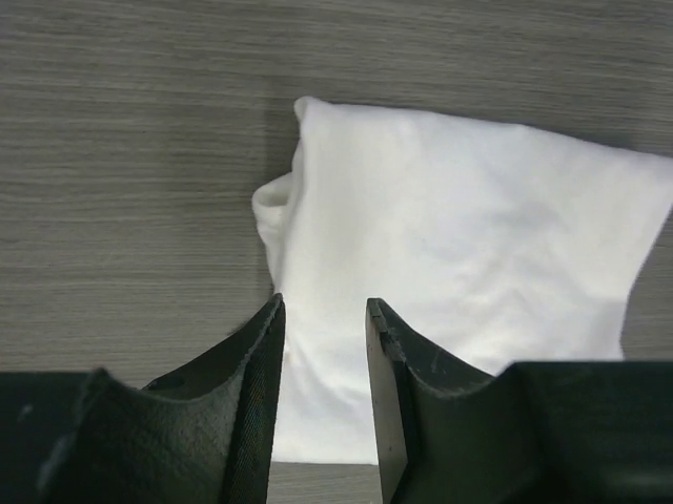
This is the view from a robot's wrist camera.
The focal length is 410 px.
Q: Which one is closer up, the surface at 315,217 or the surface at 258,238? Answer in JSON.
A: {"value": "surface at 315,217"}
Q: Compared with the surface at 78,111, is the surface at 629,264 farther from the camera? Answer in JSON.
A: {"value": true}
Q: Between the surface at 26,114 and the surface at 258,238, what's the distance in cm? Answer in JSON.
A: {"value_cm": 13.0}
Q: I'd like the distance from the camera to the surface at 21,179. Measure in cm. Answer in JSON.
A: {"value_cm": 21.0}
